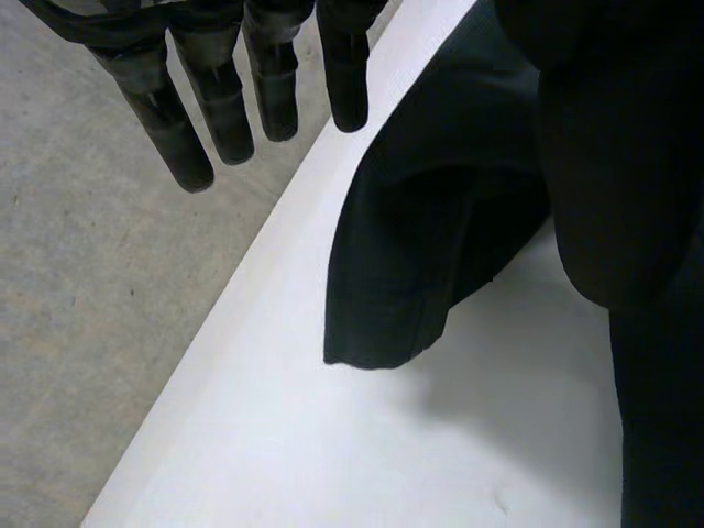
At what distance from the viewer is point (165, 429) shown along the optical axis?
0.480 meters

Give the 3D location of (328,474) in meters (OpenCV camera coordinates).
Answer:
(-0.013, 0.108, 0.224)

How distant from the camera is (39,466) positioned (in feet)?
1.745

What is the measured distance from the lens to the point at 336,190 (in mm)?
440

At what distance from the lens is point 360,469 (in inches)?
8.19

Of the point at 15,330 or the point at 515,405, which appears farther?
the point at 15,330

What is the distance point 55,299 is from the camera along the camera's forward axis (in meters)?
0.520

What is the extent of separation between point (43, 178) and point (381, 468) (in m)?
0.523

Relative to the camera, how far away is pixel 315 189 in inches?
19.74

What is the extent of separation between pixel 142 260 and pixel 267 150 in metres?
0.228

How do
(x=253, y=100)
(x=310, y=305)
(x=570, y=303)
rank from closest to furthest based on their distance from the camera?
(x=570, y=303) < (x=310, y=305) < (x=253, y=100)

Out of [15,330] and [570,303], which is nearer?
[570,303]

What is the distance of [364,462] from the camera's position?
0.681 ft

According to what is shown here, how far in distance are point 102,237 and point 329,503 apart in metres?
0.469

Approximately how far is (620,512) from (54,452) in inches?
25.02

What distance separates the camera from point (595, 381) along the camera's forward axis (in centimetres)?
14.3

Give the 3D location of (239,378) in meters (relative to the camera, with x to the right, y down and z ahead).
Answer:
(-0.101, 0.099, 0.383)

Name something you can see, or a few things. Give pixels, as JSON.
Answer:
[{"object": "rumpled leg hem", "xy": [418, 253]}]
